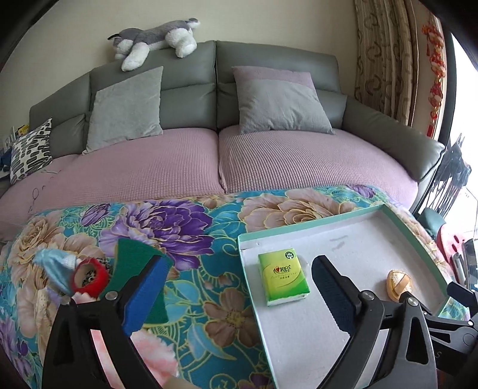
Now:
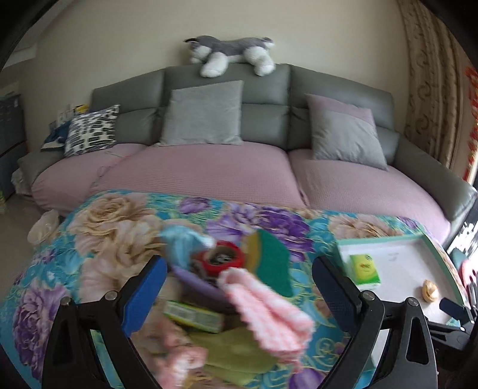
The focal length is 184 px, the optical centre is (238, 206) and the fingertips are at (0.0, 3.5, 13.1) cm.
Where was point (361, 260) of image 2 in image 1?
[277, 260]
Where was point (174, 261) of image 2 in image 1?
[55, 286]
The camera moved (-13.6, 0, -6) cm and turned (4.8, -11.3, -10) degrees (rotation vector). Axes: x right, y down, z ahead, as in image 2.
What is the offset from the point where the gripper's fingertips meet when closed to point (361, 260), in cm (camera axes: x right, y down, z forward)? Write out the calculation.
In image 1: (277, 260)
Lens distortion: too large to triangulate
Depth by eye ≈ 24.8 cm
Right of the camera ≈ 20.7 cm
Down from the camera ≈ 9.1 cm
Offset = (right, down, depth) - fingertips = (20.7, 9.1, 24.8) - (0.0, 3.5, 13.1) = (20.7, 5.6, 11.7) cm
Between the fingers? no
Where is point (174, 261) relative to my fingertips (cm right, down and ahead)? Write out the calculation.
In image 1: (55, 286)
Lens distortion: too large to triangulate
Depth by eye ≈ 22.3 cm
Right of the camera ≈ -8.3 cm
Down from the camera ≈ 7.3 cm
Offset = (right, down, depth) - fingertips = (-8.3, 7.3, 22.3) - (0.0, 3.5, 13.1) = (-8.3, 3.8, 9.2) cm
Between the fingers? no
